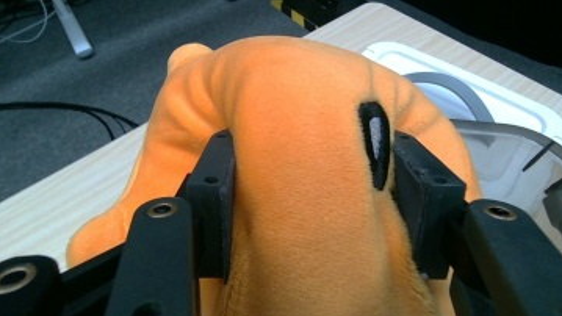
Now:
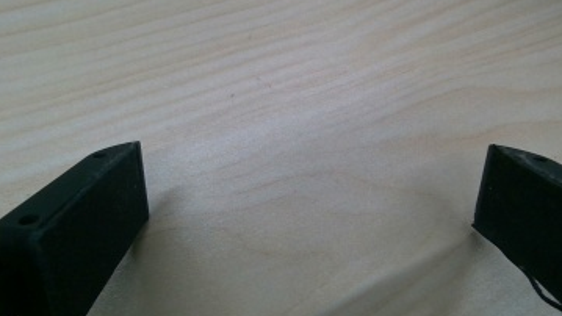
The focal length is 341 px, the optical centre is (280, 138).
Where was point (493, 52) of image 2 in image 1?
out of view
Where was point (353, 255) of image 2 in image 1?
out of view
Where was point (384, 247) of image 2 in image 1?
out of view
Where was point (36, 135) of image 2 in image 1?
out of view
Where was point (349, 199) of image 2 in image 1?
out of view
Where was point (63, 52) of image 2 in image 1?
out of view
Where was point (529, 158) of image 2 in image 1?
on the gripper
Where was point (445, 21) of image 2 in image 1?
out of view
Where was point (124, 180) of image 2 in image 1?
on the gripper
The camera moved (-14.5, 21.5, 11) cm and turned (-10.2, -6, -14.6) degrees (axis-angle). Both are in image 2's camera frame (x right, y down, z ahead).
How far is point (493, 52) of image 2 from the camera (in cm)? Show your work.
In image 1: out of view, so can't triangulate
Depth by eye ≈ 12.8 cm
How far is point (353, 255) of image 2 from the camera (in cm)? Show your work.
In image 1: out of view, so can't triangulate
Depth by eye ≈ 9.4 cm
